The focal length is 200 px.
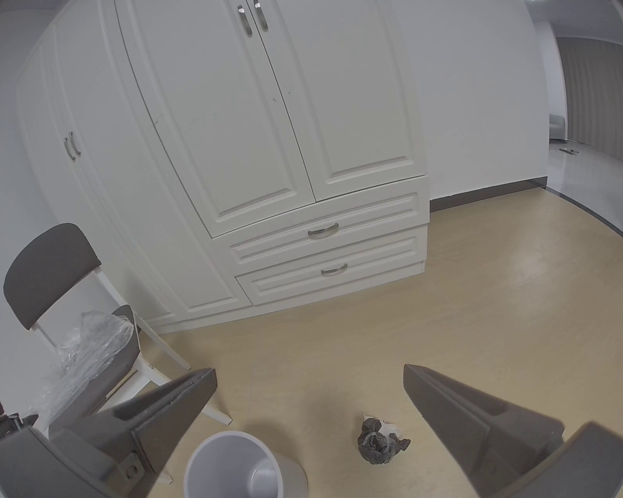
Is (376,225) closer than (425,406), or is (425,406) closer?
(425,406)

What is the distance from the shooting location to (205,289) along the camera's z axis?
2.717 ft

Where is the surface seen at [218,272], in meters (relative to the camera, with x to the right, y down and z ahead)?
(-0.379, 0.091, 0.786)

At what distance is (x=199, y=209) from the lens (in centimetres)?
64.9

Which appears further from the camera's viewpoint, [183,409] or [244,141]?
[244,141]

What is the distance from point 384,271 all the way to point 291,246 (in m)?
0.402

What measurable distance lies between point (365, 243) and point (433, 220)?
756 mm

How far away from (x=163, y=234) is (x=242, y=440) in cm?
73.1

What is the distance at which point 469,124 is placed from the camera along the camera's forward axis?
98.6 cm

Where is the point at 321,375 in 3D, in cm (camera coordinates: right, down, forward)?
(3.4, 42.0, 60.4)

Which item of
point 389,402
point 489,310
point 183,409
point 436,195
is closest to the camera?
point 183,409

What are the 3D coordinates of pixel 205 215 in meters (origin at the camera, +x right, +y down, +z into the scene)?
(-0.366, -0.122, 0.662)

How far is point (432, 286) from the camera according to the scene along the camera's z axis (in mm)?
778

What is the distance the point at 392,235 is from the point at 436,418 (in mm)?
741

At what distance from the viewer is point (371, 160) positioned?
60.8cm

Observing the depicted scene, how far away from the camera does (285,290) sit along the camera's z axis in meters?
0.857

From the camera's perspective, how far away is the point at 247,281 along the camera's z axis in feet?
2.682

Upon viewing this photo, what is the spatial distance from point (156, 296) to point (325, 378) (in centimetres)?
87.9

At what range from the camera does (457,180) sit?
117.6 cm

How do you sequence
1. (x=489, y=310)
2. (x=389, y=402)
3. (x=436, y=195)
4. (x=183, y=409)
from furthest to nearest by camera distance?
1. (x=436, y=195)
2. (x=489, y=310)
3. (x=389, y=402)
4. (x=183, y=409)

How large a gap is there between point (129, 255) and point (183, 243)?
1.014 feet

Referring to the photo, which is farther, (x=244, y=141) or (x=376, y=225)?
(x=376, y=225)

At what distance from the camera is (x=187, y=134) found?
523mm
